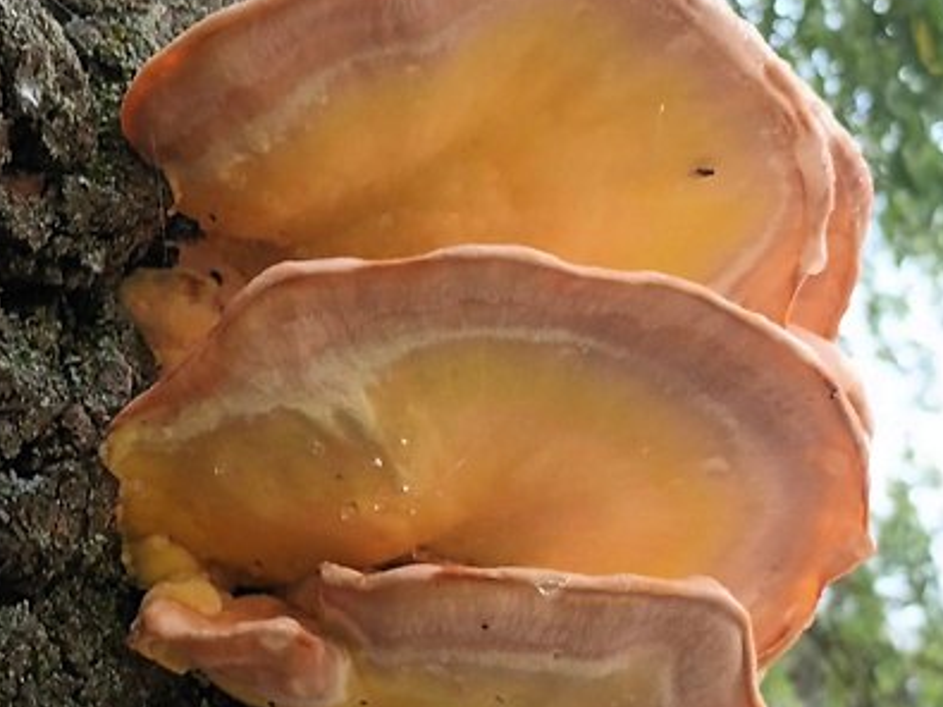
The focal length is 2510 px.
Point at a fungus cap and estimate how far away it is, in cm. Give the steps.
Position in the image: (500, 433)
Opposite edges: (127, 412), (865, 455)
Span in pixels = √((865 - 127)² + (455 - 412)²) = 739 px
Physical span ≈ 17.8 cm
Depth = focal length · physical span / span in pixels = 2510 · 17.8 / 739 = 60.5 cm
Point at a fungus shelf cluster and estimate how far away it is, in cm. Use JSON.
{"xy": [500, 380], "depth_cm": 58.5}
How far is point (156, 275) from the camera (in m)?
0.680
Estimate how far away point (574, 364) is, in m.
0.580
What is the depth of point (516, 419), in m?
0.595
